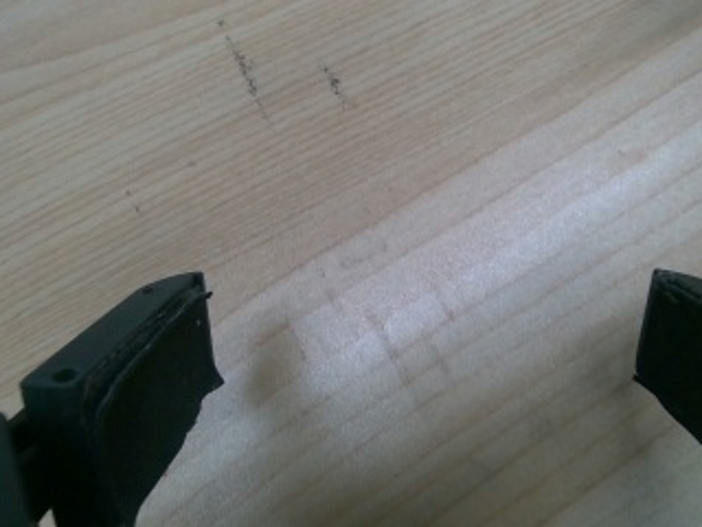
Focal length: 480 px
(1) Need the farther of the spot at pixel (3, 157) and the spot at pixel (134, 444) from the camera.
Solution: The spot at pixel (3, 157)
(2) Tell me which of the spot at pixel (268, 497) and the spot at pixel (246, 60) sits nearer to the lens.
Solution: The spot at pixel (268, 497)
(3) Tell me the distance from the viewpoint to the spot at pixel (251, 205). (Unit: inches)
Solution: 5.2 inches
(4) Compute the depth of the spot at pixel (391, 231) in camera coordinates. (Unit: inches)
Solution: 4.9 inches
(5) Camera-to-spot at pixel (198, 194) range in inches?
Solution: 5.3 inches
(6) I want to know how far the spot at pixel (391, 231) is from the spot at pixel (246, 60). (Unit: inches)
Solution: 2.8 inches
